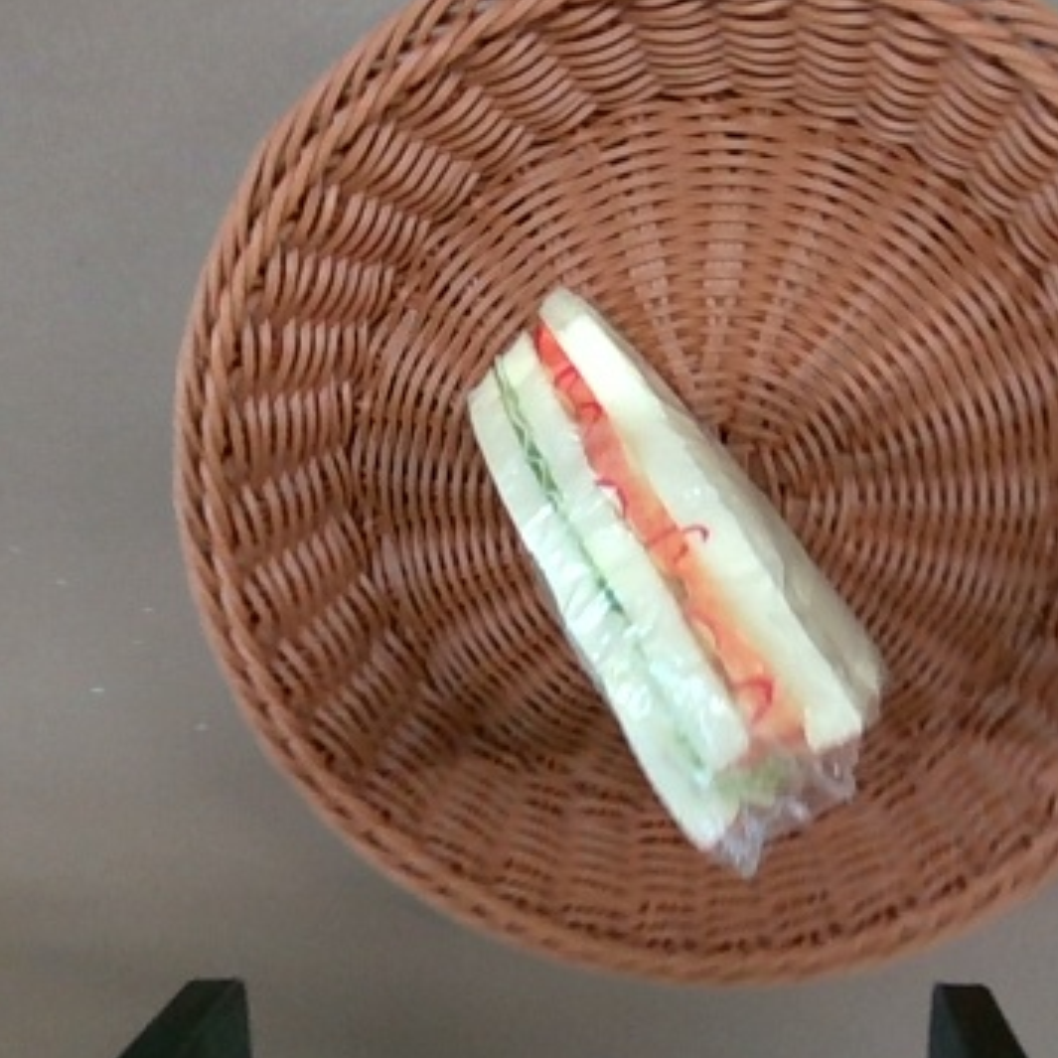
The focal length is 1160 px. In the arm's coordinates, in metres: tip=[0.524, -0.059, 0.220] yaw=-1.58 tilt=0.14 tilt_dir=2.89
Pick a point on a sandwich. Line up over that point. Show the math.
Sandwich: pixel (672, 615)
Going straight down, the gripper lands at: (644, 718)
Gap right in the picture: about 0.006 m
Gap up in the picture: about 0.021 m
Picture right, in the arm's axes = (cos(yaw), sin(yaw)) = (cos(-1.58), sin(-1.58)) = (-0.009, -1.000)
Picture up, in the arm's axes = (-sin(yaw), cos(yaw)) = (1.000, -0.009)
Move = gap right * picture right + gap up * picture up = 0.006 * (-0.009, -1.000) + 0.021 * (1.000, -0.009) = (0.021, -0.006) m
Goal = tip + move = (0.524, -0.059) + (0.021, -0.006) = (0.545, -0.065) m
Distance to move = sqrt(0.021^2 + (-0.006)^2) = 0.022 m
Lined up before the move (within 0.02 m)? 0.022 >= 0.02, so no
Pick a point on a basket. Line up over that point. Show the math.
Basket: pixel (1032, 347)
Going straight down, the gripper lands at: (644, 718)
Gap right in the picture: about 0.106 m
Gap up in the picture: about 0.075 m
Picture right, in the arm's axes = (cos(yaw), sin(yaw)) = (cos(-1.58), sin(-1.58)) = (-0.009, -1.000)
Picture up, in the arm's axes = (-sin(yaw), cos(yaw)) = (1.000, -0.009)
Move = gap right * picture right + gap up * picture up = 0.106 * (-0.009, -1.000) + 0.075 * (1.000, -0.009) = (0.074, -0.107) m
Goal = tip + move = (0.524, -0.059) + (0.074, -0.107) = (0.598, -0.166) m
Distance to move = sqrt(0.074^2 + (-0.107)^2) = 0.130 m
Lined up before the move (within 0.02 m)? 0.130 >= 0.02, so no
